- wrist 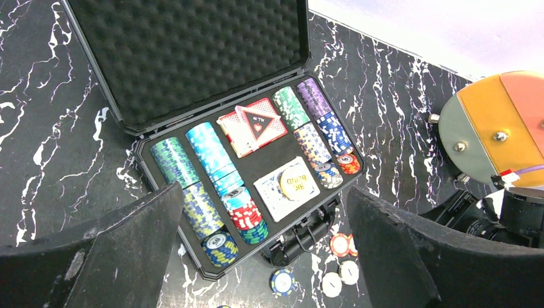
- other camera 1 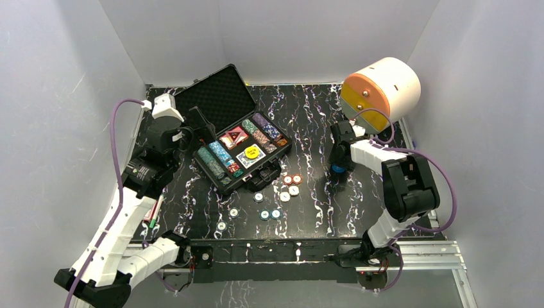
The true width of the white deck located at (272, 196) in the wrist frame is 8.2 centimeters.
